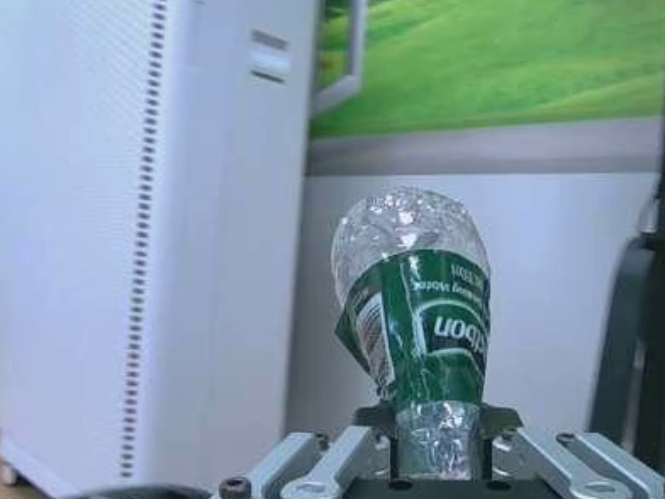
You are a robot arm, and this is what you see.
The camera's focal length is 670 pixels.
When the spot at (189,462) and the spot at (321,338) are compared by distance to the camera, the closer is the spot at (189,462).
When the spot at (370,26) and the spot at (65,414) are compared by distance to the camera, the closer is the spot at (65,414).
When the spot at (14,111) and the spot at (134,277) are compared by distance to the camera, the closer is the spot at (134,277).
